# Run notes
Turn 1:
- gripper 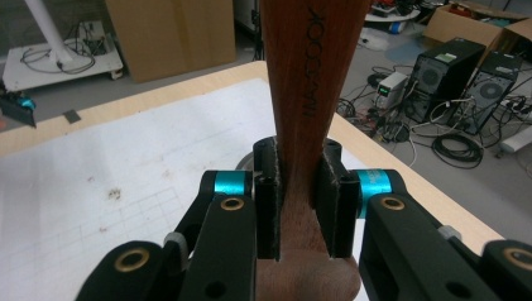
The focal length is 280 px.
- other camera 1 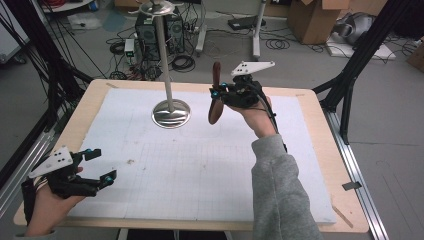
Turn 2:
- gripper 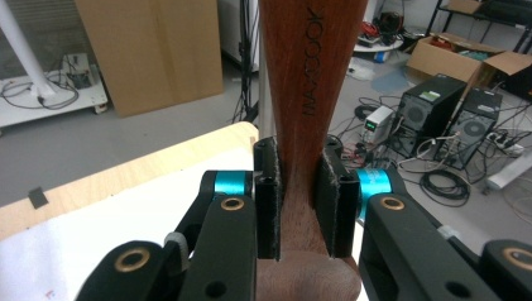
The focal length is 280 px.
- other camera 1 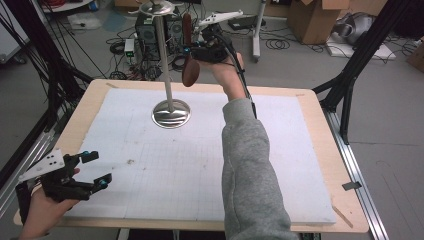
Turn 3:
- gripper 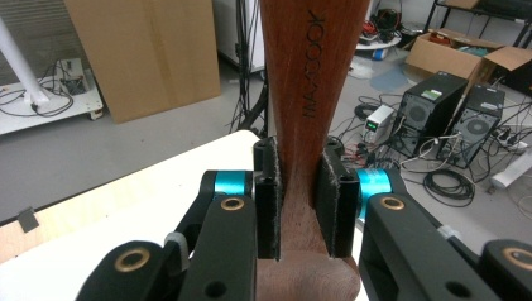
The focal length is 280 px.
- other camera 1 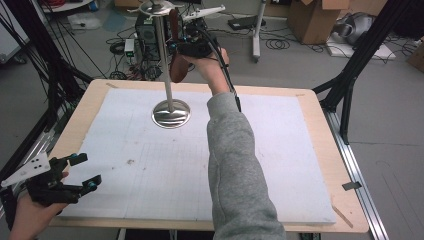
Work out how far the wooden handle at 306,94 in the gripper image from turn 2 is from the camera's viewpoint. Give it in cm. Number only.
7
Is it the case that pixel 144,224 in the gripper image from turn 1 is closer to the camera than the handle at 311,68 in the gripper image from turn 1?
no
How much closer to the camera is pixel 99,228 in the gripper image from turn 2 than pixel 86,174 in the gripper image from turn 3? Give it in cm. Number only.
98
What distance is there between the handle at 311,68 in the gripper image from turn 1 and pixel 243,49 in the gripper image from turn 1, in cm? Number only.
227
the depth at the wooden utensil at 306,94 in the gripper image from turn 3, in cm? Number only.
7
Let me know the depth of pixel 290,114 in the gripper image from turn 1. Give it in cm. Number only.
7
